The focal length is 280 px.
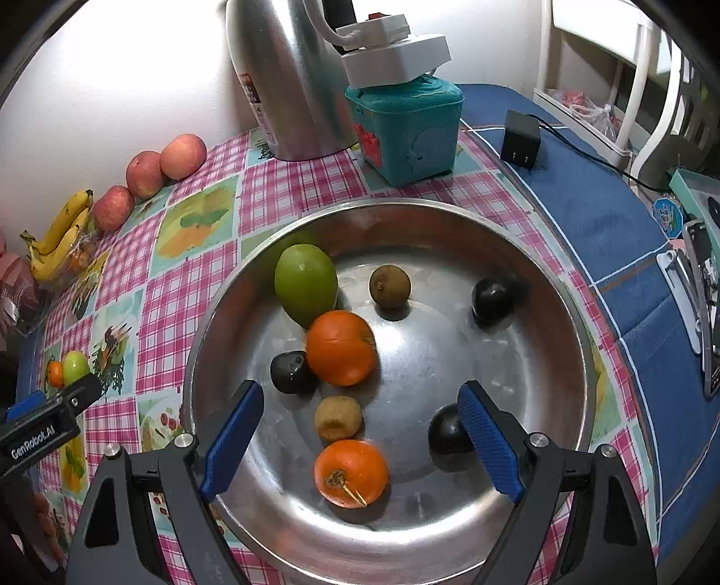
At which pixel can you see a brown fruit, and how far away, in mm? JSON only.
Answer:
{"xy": [338, 418], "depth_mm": 130}

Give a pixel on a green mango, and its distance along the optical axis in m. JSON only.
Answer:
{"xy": [306, 284], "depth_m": 0.156}

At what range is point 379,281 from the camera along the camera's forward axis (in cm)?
16.1

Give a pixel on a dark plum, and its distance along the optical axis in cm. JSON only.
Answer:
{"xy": [445, 434], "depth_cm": 12.0}

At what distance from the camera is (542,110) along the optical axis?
27.9 cm

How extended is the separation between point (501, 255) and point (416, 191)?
10.4 cm

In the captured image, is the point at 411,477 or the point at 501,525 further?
the point at 411,477

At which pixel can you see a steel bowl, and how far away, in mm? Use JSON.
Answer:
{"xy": [557, 315], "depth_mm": 128}

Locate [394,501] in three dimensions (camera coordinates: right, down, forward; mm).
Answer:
(19, 105, 125)

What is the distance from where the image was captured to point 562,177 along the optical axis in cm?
20.7

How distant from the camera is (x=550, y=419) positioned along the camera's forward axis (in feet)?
0.385

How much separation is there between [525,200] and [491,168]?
0.052 m

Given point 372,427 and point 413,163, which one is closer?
point 372,427

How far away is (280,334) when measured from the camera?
0.179 metres

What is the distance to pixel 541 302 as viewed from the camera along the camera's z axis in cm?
13.7

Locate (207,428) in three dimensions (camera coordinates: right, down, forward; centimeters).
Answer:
(-4.9, 3.9, 7.5)

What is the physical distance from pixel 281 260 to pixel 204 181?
0.243m

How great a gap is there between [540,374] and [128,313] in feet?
1.203

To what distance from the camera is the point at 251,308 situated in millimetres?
175

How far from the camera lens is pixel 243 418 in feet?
0.290

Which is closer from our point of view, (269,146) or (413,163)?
(413,163)
